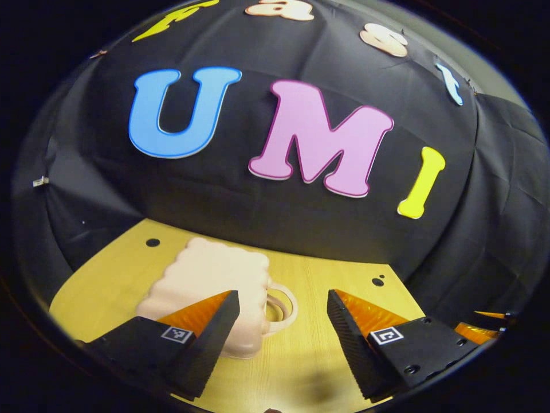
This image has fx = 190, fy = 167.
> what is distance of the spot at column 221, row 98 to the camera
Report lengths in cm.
About 37.8 cm.
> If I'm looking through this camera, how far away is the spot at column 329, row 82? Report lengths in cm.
About 36.6 cm.
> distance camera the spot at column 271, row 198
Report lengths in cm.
About 52.5 cm.
